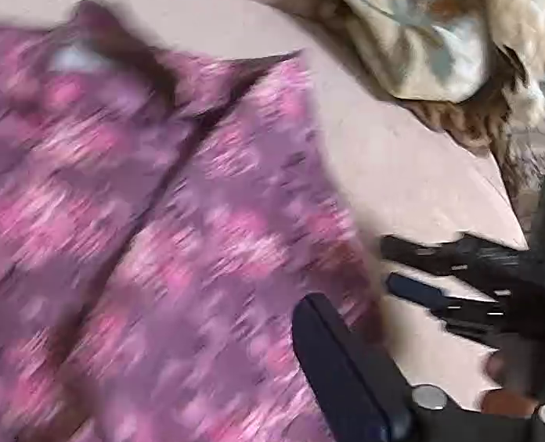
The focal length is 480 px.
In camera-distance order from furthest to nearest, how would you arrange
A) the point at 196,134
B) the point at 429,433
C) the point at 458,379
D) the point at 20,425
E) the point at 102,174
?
the point at 458,379
the point at 196,134
the point at 102,174
the point at 20,425
the point at 429,433

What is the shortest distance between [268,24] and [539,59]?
0.347 m

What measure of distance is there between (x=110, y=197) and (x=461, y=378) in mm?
368

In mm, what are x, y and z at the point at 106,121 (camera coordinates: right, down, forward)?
(-115, -70, 317)

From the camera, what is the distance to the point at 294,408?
310 millimetres

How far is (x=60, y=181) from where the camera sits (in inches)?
10.76

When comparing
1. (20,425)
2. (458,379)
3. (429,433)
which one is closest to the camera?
(429,433)

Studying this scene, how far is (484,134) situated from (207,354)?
540mm

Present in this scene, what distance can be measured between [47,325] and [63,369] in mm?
26

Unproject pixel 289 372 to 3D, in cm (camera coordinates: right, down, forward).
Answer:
(1.5, 10.2, 31.7)

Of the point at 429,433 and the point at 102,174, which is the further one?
the point at 102,174

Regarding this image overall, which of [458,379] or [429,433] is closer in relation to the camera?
[429,433]

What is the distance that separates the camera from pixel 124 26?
334 millimetres

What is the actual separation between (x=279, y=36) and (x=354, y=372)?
1.633ft

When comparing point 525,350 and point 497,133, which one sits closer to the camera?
point 525,350

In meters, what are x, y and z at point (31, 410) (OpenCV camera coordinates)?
(-0.116, 0.102, 0.213)

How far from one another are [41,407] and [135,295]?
0.087 m

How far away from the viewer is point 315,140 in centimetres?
42.6

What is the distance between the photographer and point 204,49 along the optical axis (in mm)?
439

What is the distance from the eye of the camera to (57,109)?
0.295 m

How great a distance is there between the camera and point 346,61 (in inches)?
22.79

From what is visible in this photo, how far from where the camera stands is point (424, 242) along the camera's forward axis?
0.486m

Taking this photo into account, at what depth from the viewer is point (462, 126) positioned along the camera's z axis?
0.611 meters
